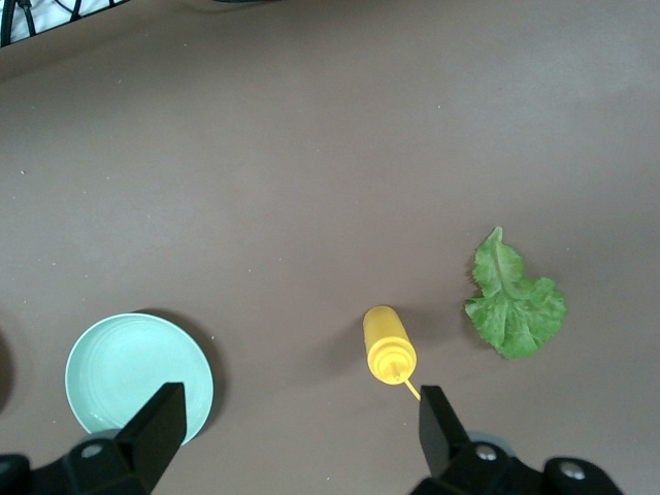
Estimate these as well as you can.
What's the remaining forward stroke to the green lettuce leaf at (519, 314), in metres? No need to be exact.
0.34

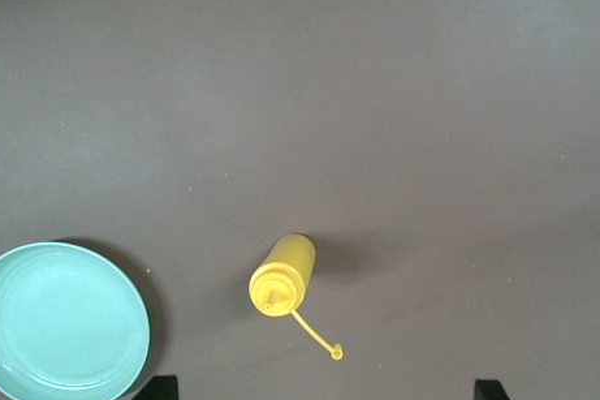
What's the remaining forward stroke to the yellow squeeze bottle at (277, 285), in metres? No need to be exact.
0.25

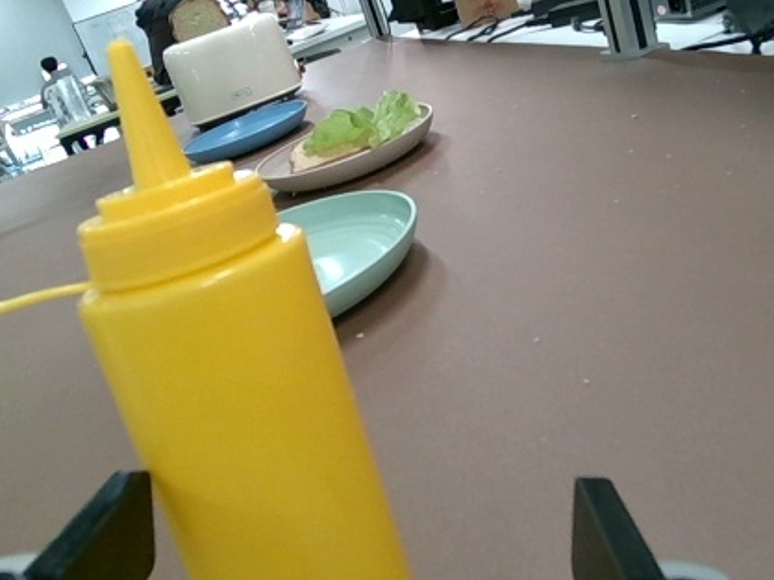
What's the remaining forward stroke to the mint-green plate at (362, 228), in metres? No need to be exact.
0.36

